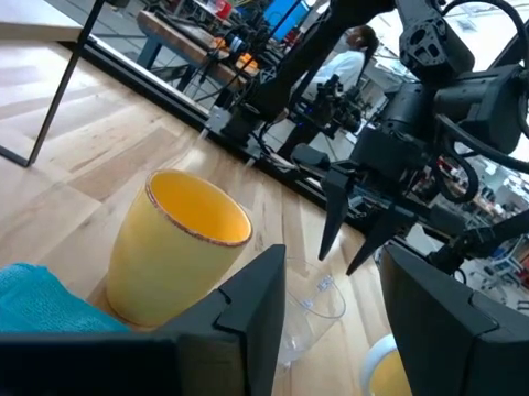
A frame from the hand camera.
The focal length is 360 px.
Query: Which side of the teal cloth at (19, 301) would you tap to send it away from the middle of the picture, right or left?
[A] right
[B] left
Result: [A] right
Query: Is the gripper's horizontal pixel coordinate smaller or larger than the mug at (185, 232)'s, when x is measured from the right edge of the camera image?
[A] smaller
[B] larger
Result: [A] smaller
Query: With y measured upward from the image's bottom edge, which of the pale handle at (384, 348) or the mug at (185, 232) comes first when sorting by y descending?
[A] the mug
[B] the pale handle
Result: [A] the mug
Query: If the pale handle at (384, 348) is nudged a bit to the right in the camera view, does the horizontal gap between it and the mug at (185, 232) shrink?
[A] no
[B] yes
Result: [A] no
